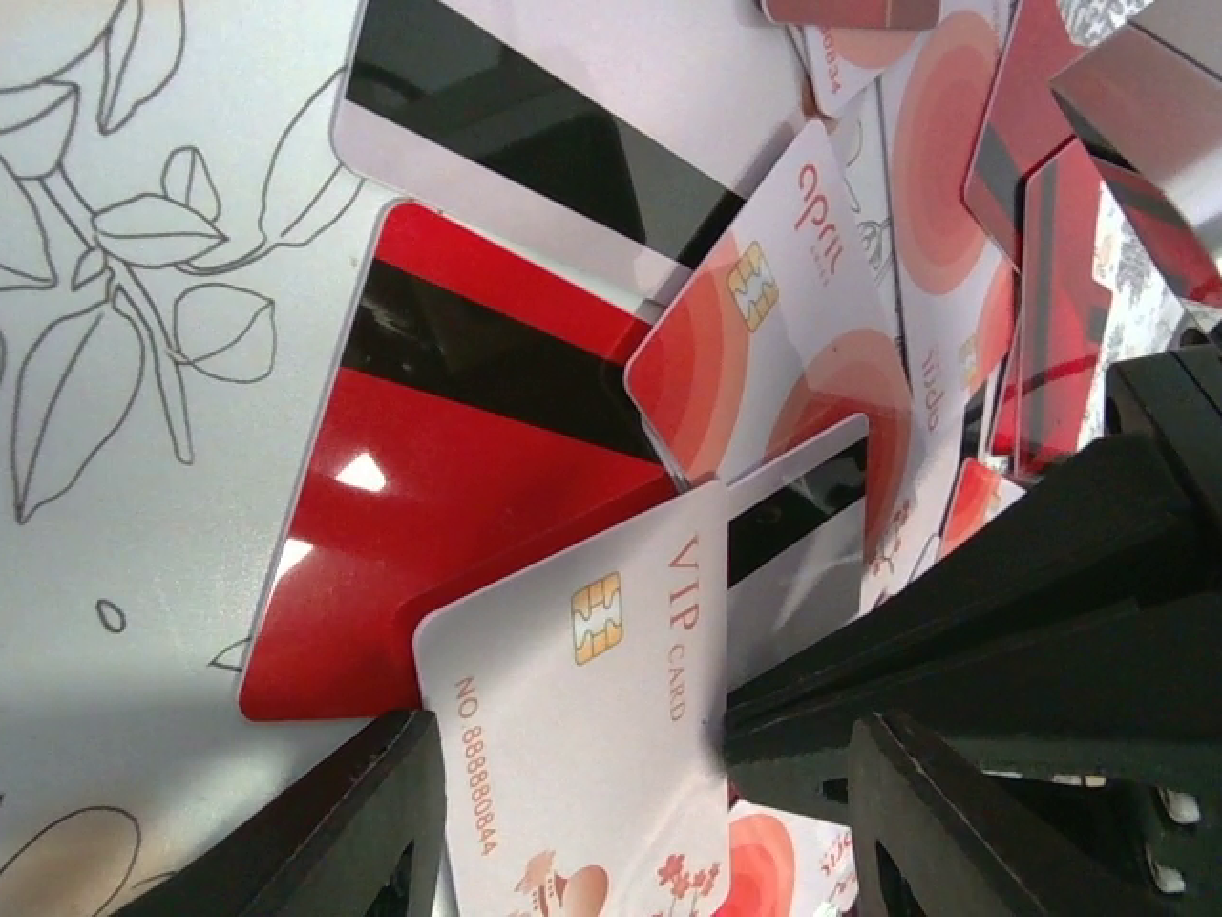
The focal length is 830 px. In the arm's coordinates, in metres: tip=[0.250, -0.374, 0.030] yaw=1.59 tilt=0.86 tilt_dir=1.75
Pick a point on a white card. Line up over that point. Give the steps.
White card: at (573, 658)
Spot straight below the gripper: (534, 689)
Error right in the image ≈ 0.007 m
Error up in the image ≈ 0.002 m
Image right, in the arm's axes = (cos(yaw), sin(yaw)) = (cos(1.59), sin(1.59)) = (-0.019, 1.000)
Image up, in the arm's axes = (-sin(yaw), cos(yaw)) = (-1.000, -0.019)
Move = error right · image right + error up · image up = 0.007 · (-0.019, 1.000) + 0.002 · (-1.000, -0.019) = (-0.002, 0.007) m
Target = tip + move = (0.250, -0.374) + (-0.002, 0.007) = (0.248, -0.367) m
Length of the move = √((-0.002)² + 0.007²) = 0.007 m
Lined up before moving (within 0.02 m)? 0.007 < 0.02, so yes
